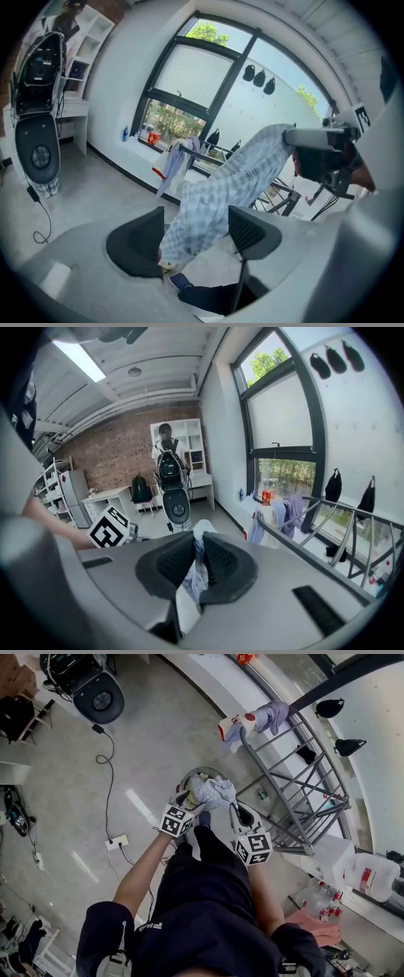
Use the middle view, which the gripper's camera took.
distance from camera to the backpack at (x=168, y=463)?
=> 1.07 metres
Checking: how far is point (x=125, y=475) from my camera right now?
=> 1.99 metres
Report the depth value at point (x=129, y=476).
=> 2.02 metres
Point (x=123, y=481): less than 1.3 metres from camera? (yes/no)
=> no
From where this photo was taken, how far away is point (x=196, y=500)?
=> 2.46 metres
What is the depth value of point (x=244, y=448)?
=> 1.25 metres
